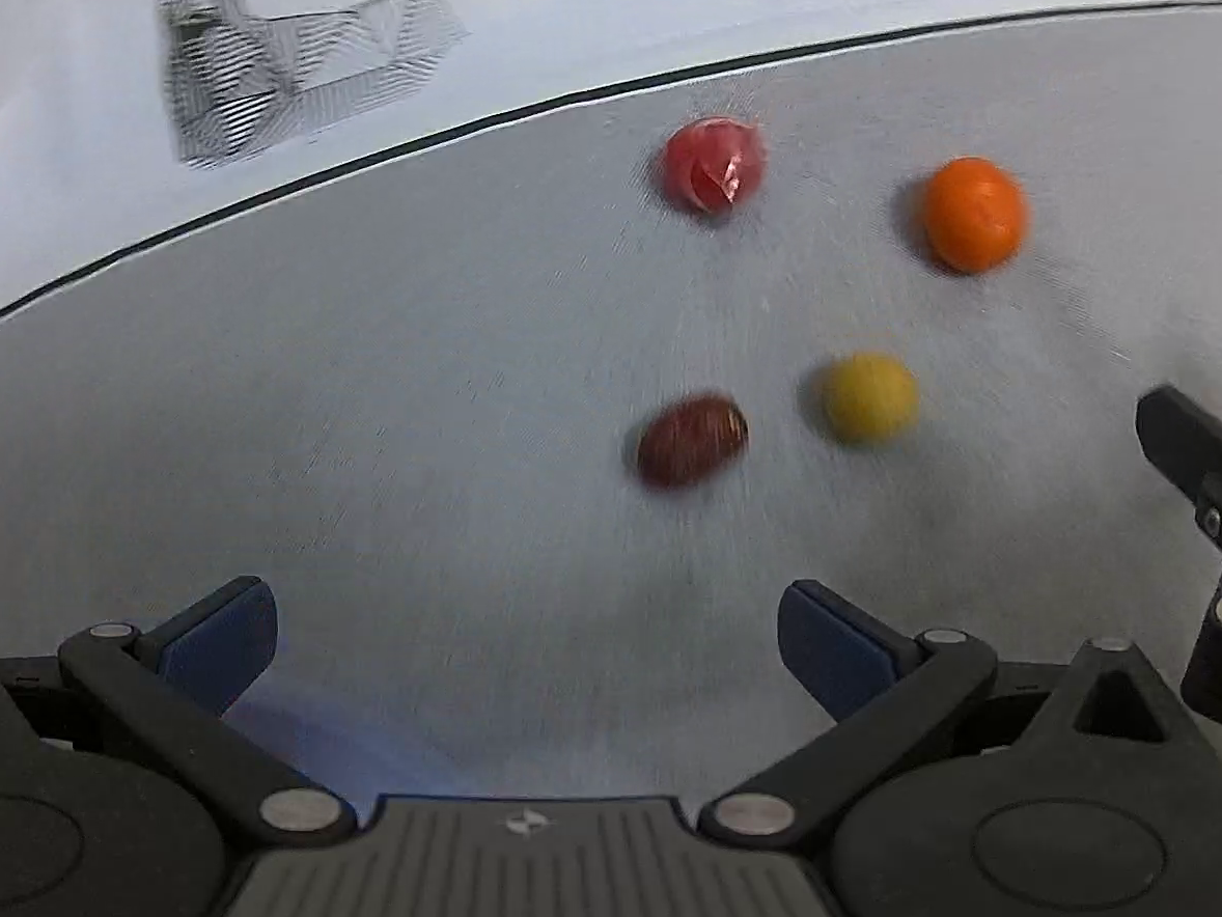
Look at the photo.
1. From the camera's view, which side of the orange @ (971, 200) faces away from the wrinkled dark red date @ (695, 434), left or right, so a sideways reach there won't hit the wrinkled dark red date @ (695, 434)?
right
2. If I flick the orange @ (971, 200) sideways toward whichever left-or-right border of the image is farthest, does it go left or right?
left
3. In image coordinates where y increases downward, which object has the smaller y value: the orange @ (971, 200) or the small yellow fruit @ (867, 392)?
the orange
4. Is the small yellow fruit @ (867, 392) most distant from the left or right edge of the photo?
left
